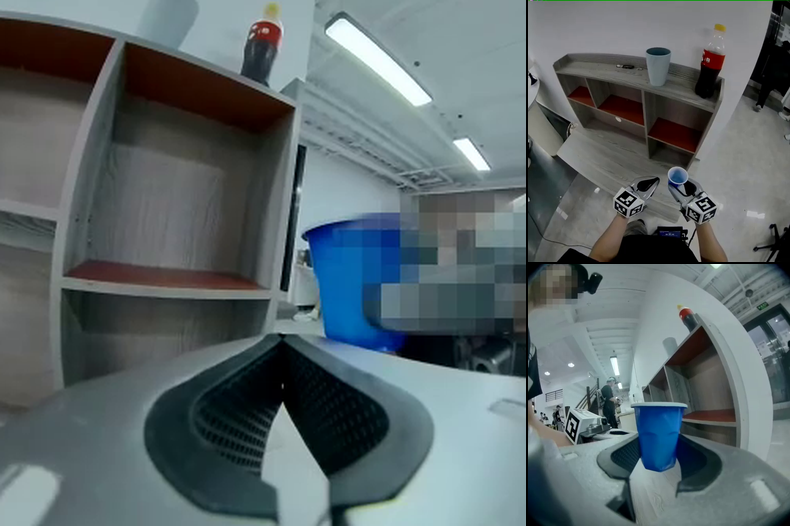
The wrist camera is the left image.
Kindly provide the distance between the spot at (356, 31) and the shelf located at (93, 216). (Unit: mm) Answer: It comes to 1746 mm.
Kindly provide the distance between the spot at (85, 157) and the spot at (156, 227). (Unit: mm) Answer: It comes to 161 mm.
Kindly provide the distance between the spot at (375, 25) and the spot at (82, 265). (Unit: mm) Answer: It comes to 2390 mm.
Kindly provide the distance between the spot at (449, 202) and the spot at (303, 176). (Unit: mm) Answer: It comes to 3301 mm.
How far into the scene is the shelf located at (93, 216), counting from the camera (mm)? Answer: 309 mm or so.
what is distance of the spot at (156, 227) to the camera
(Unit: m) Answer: Estimated at 0.360 m.
